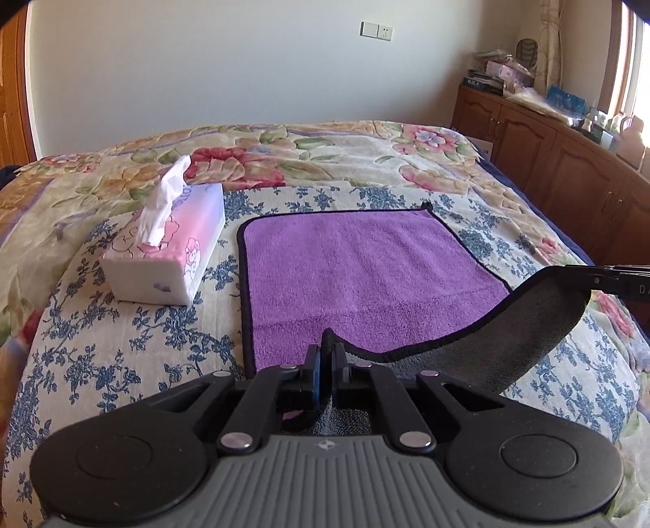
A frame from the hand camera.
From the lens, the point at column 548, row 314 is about 191 mm away.
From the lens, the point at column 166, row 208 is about 242 mm away.
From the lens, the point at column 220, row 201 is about 344 mm away.
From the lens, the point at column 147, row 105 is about 1149 mm away.
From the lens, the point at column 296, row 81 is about 1294 mm away.
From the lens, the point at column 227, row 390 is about 84 mm away.
